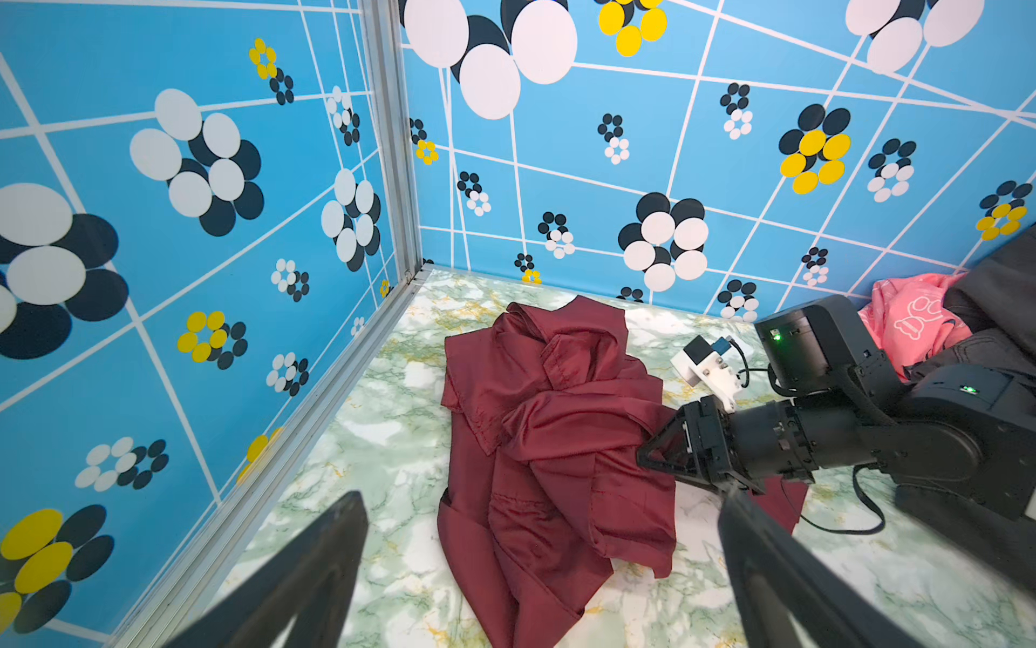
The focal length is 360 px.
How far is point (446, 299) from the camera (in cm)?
60.4
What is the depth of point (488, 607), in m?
0.304
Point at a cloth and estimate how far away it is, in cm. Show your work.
Location: (559, 403)
Opposite edges: (449, 472), (653, 471)
Span in the image = √((653 − 449)² + (472 − 471)²) = 204 px
Physical span ≈ 20.6 cm
Depth = focal length × physical span / span in the image = 360 × 20.6 / 204 = 36.4 cm
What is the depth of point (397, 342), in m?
0.521
